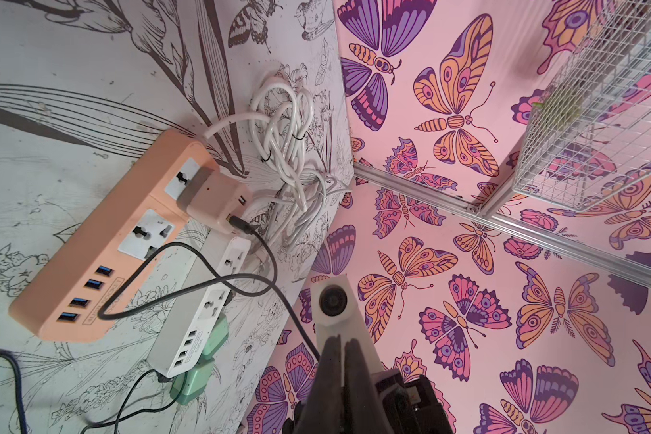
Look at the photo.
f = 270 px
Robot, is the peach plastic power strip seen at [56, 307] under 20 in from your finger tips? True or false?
True

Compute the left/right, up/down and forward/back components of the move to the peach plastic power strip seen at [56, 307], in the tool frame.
Left: 7.2 in / down: 1.7 in / forward: 2.4 in

